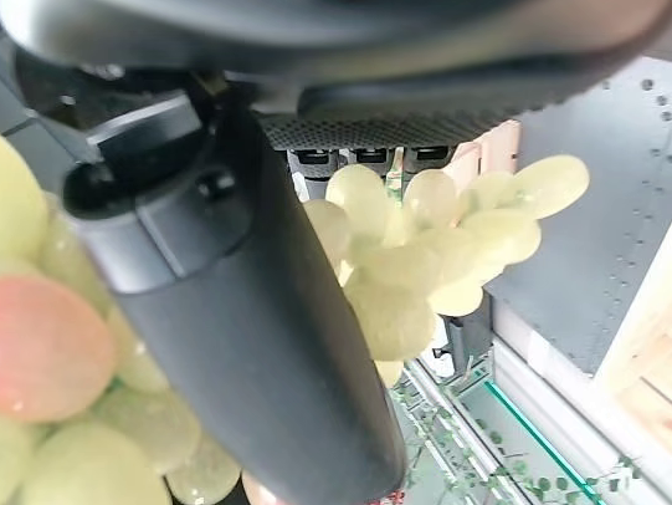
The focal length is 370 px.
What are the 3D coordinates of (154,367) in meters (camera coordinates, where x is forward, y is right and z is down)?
(0.073, -0.036, 0.023)

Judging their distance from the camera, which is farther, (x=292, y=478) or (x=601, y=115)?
(x=601, y=115)

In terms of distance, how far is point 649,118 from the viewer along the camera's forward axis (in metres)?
0.398

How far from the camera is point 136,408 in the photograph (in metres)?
0.073

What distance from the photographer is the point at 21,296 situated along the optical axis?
0.186 feet

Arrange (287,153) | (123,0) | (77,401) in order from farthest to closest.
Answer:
(287,153)
(77,401)
(123,0)

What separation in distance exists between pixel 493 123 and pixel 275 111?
4.3 centimetres

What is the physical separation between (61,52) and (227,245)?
3.1 centimetres

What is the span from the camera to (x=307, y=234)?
0.192 feet

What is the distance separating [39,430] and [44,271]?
0.031m

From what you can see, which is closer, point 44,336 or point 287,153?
point 44,336

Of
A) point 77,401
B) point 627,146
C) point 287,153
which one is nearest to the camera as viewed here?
point 77,401

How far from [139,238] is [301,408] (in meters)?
0.035

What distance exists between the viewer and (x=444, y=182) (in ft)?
0.400

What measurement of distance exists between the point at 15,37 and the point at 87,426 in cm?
6.1

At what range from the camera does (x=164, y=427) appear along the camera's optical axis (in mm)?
76

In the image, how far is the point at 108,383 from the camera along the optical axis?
0.226 feet

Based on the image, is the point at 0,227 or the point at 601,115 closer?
the point at 0,227

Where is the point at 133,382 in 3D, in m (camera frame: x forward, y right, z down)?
(0.072, -0.040, 0.026)

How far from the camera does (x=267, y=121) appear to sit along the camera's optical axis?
7.3 cm

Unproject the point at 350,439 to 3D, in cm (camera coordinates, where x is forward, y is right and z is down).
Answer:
(6.5, 0.3, 3.3)

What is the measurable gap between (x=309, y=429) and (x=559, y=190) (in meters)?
0.114

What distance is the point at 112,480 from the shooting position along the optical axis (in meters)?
0.060
